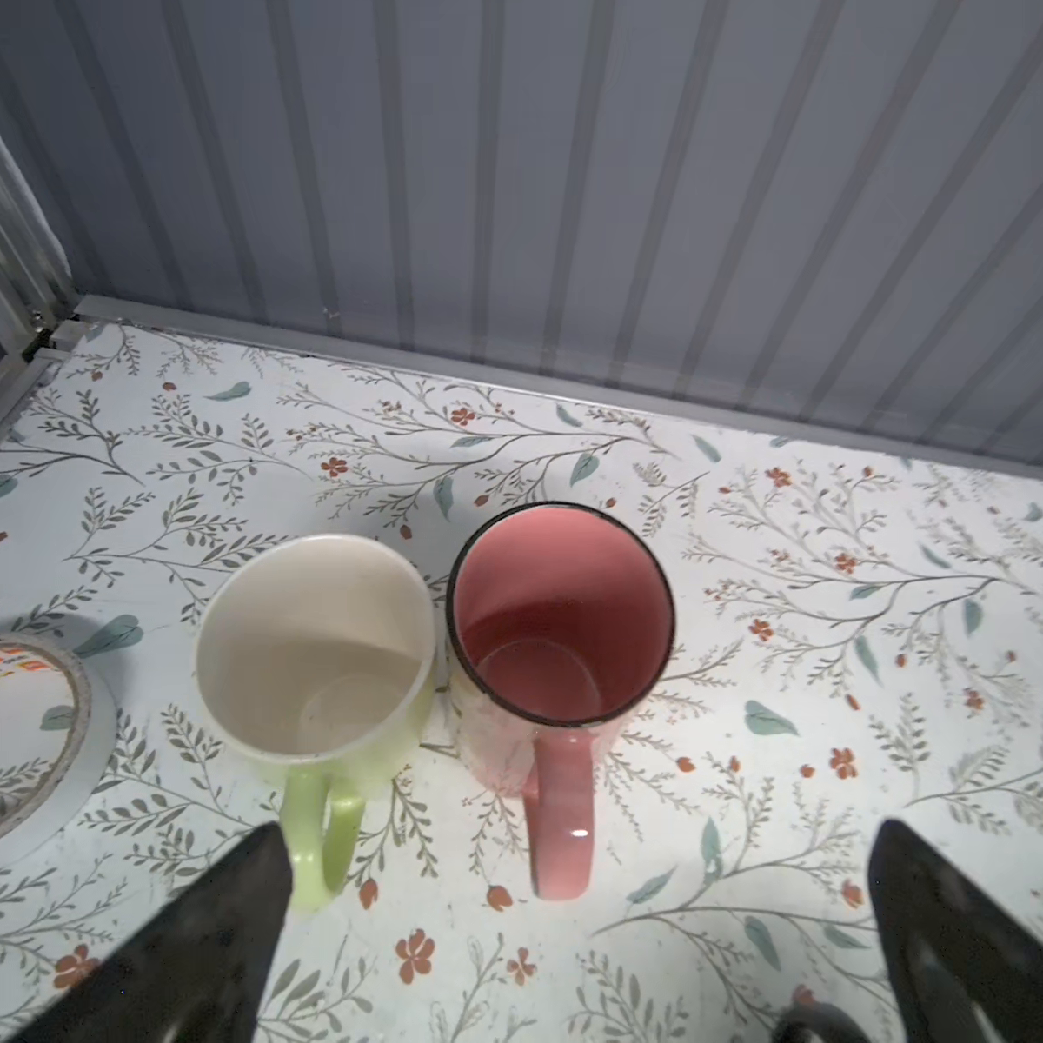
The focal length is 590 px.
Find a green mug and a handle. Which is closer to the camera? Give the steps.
Green mug: at (314, 642), depth ≈ 27.4 cm
Handle: at (563, 766), depth ≈ 19.3 cm
Depths: 19.3 < 27.4
Closer to the camera: handle
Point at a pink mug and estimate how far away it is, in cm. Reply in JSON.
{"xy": [557, 606], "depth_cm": 29.9}
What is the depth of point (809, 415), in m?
0.51
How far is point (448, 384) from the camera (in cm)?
43.1
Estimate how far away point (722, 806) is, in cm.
30.3
